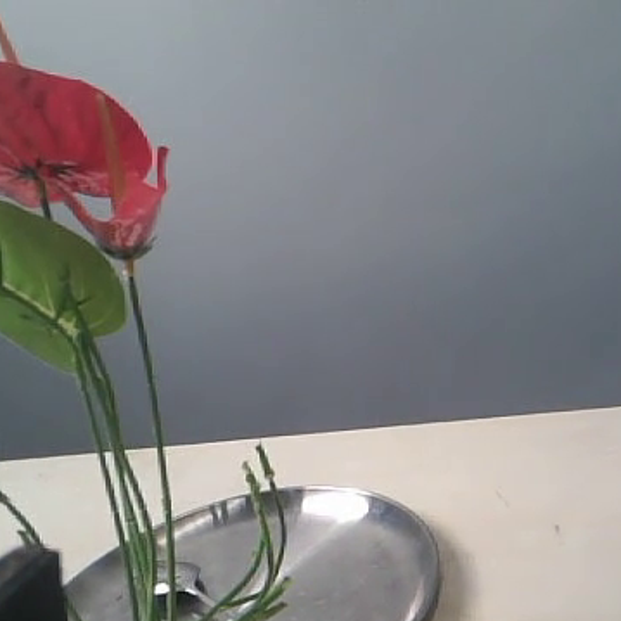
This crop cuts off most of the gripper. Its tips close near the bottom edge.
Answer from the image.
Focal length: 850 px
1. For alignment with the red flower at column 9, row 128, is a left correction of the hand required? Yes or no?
yes
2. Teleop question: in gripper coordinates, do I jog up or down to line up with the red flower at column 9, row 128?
up
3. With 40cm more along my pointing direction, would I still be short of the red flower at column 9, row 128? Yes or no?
no
